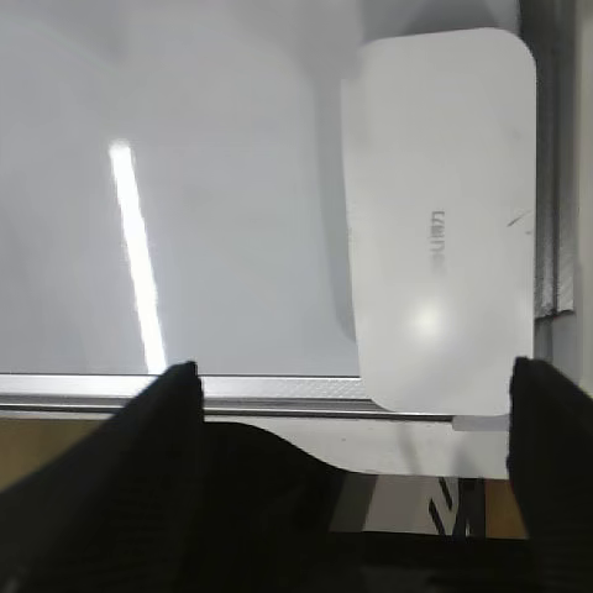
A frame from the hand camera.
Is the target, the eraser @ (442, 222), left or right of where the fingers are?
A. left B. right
B
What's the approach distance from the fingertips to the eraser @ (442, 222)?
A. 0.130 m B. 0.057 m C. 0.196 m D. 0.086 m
D
